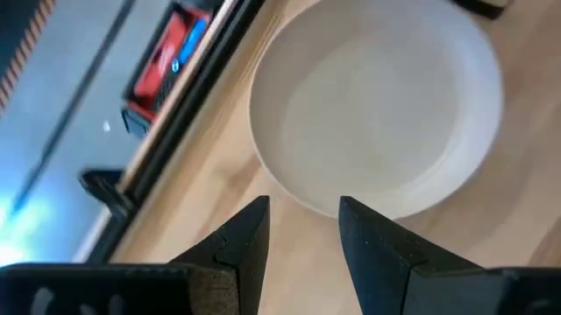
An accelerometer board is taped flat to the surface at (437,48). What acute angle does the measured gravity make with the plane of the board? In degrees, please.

36 degrees

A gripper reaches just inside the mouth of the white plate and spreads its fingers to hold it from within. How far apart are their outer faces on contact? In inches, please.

7 inches

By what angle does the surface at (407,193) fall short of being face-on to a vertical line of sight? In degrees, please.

47 degrees

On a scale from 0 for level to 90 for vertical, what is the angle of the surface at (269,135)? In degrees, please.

64 degrees

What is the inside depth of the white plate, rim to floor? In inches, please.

1 inch

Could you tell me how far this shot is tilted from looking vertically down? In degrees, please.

18 degrees

